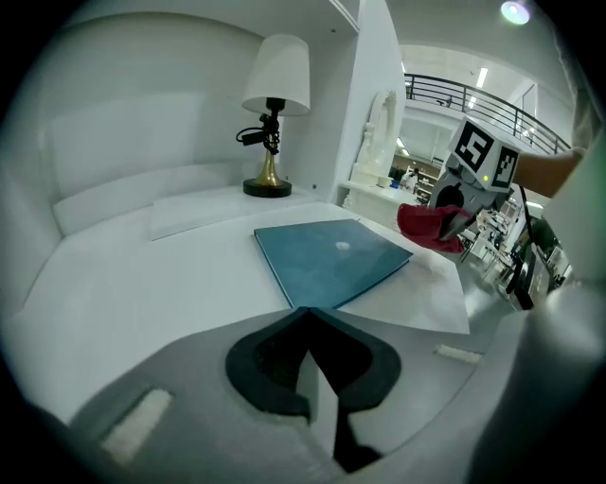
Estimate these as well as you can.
From this vantage point, how far off is the spot at (407, 216) in inches?
Answer:
Roughly 8.4 in from the viewpoint.
Would you say the spot at (203, 157) lies more than 8 in from where the camera is? Answer yes or no.
Answer:
yes
Checking: how far is the spot at (179, 162) from my camera right now in inches?
Answer:
About 12.3 in from the camera.
At what distance from the camera does the spot at (222, 139) appear in inches?
Answer:
Maybe 14.6 in.
nearer the camera? the spot at (226, 176) or the spot at (428, 235)
Answer:
It's the spot at (428, 235).
Is distance camera to the spot at (228, 146) smaller than 10 in? Answer yes or no.
Answer:
no
need distance the spot at (407, 216) to the spot at (228, 146)
Report lengths in inches.
Answer:
Close to 21.2 in.
How far do you reckon the spot at (179, 162) is from the spot at (203, 157) in inches?
Answer:
Roughly 2.9 in.
